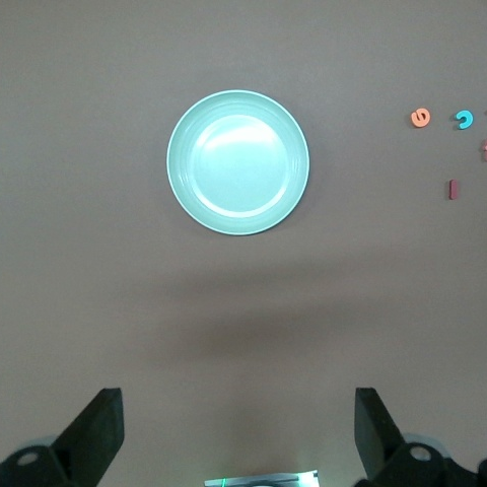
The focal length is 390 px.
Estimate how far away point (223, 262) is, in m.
0.593
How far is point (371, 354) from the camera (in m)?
0.624
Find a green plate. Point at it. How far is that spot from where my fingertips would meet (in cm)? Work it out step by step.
Where the fingertips would meet: pixel (240, 396), depth ~ 16.4 cm
Green plate: pixel (237, 154), depth ~ 56.0 cm
Forward = object depth - fingertip depth = 56.0 - 16.4 = 39.6 cm
Right of the fingertips ~ -2.8 cm
Down from the fingertips ~ -19.5 cm
Total distance = sqrt(forward**2 + right**2 + down**2) = sqrt(39.6**2 + (-2.8)**2 + (-19.5)**2) = 44.2 cm
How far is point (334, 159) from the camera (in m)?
0.569
